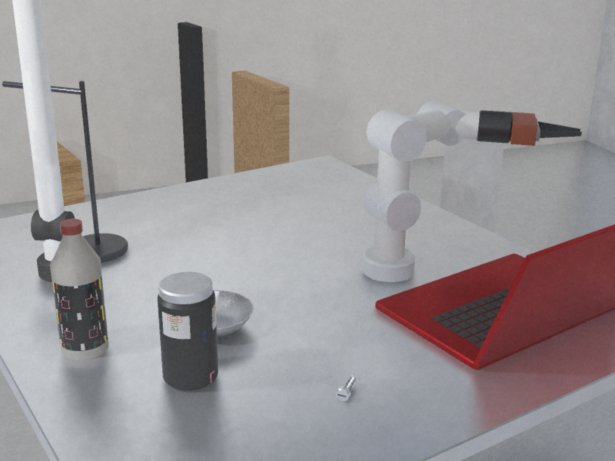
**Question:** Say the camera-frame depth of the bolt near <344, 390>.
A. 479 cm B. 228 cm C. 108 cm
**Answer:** C

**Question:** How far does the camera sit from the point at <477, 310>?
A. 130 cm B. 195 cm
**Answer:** A

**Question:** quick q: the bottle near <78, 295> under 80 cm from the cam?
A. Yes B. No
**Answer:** B

